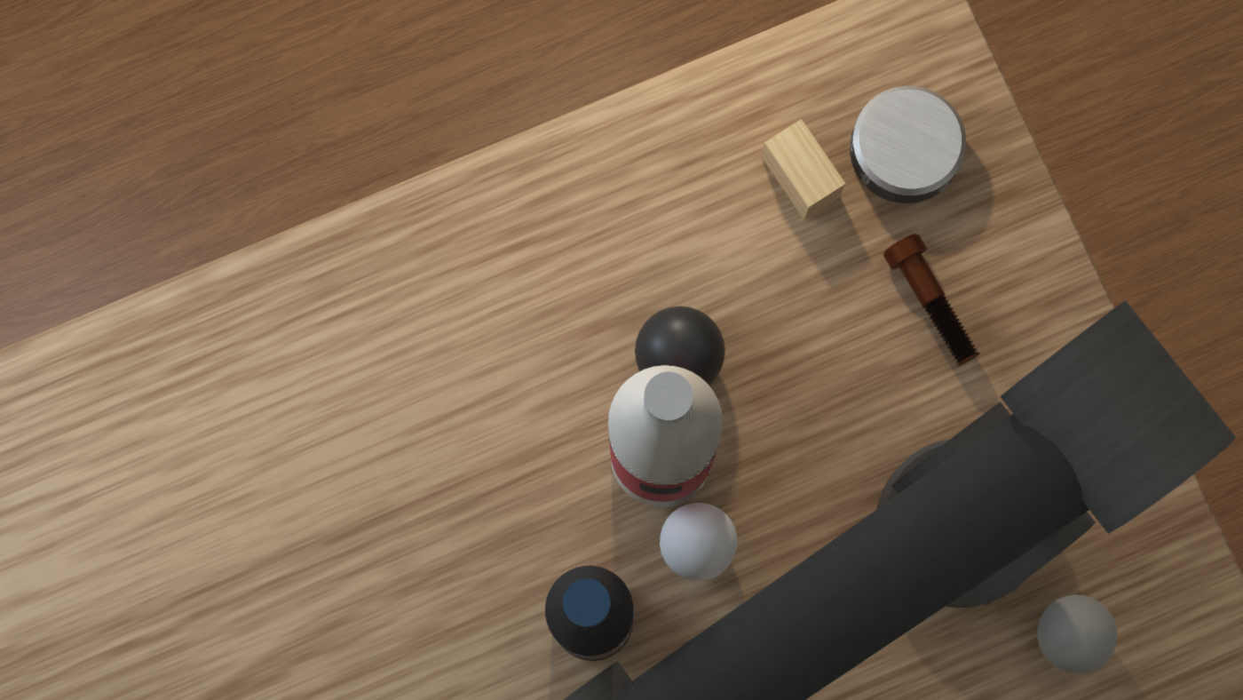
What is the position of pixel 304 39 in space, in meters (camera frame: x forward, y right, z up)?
(2.392, -0.351, 0.344)

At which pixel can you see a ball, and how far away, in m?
(681, 342), 1.561 m

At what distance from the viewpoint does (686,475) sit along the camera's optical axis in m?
1.43

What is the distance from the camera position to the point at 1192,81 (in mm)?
2380

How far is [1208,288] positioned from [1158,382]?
116.3 centimetres

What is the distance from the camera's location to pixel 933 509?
1282 millimetres

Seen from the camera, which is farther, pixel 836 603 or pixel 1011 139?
pixel 1011 139

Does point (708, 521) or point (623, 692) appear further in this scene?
point (708, 521)

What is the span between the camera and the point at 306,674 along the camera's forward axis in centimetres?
158.7

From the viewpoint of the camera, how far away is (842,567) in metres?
1.31

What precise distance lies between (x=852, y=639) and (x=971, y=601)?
27.3cm

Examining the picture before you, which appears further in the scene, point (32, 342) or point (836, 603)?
point (32, 342)

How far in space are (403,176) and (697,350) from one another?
0.88 meters

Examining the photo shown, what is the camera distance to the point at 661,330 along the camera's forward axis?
5.144ft

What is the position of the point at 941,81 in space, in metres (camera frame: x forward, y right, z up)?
(1.663, 0.247, 0.207)

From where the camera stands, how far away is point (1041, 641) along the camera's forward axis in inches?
61.22

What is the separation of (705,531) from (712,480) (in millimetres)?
71

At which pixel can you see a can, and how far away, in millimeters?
(907, 144), 1618 millimeters

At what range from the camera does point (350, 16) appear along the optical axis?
239.7 centimetres
